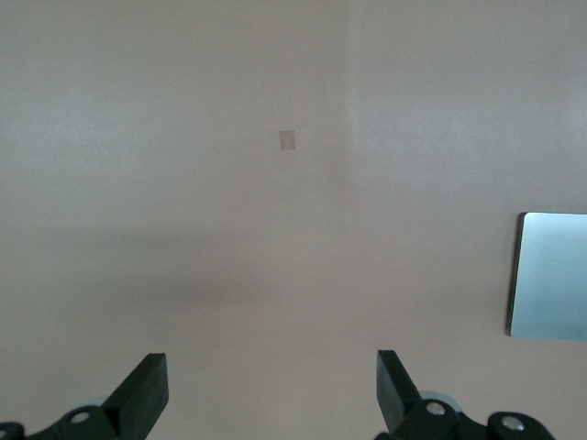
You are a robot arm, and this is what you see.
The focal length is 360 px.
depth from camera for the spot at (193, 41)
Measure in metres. Approximately 0.543 m
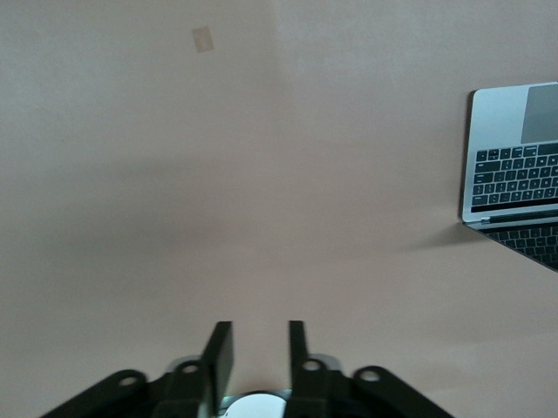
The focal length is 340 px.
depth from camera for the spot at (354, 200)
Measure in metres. Approximately 0.541 m
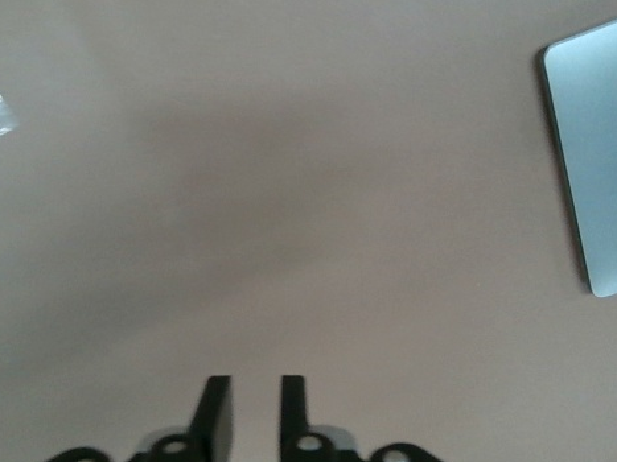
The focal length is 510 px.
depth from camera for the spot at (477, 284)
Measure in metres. Approximately 0.425 m
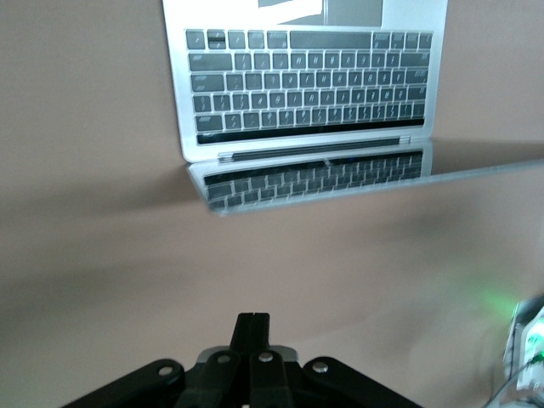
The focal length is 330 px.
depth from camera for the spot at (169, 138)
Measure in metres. Approximately 0.320 m
